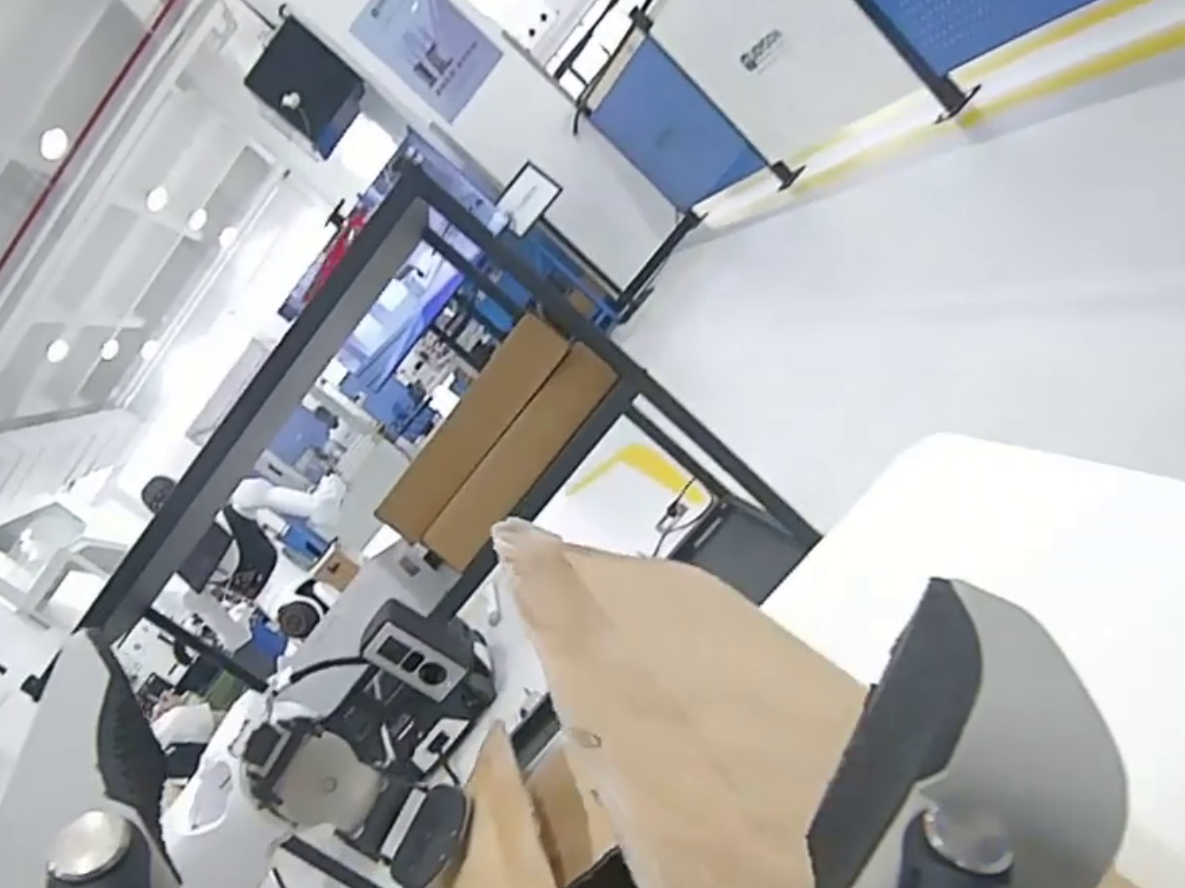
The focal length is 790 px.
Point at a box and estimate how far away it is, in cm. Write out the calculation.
Position in the image: (532, 350)
Endpoints: (396, 529), (550, 327)
Apparent size = sqrt((550 - 396)^2 + (529 - 327)^2) = 254 px
Physical size: about 28.8 cm
Depth = focal length * physical size / apparent size = 790 * 28.8 / 254 = 89.6 cm
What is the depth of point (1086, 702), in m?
0.079
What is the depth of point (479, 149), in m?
3.533
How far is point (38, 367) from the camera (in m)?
5.287
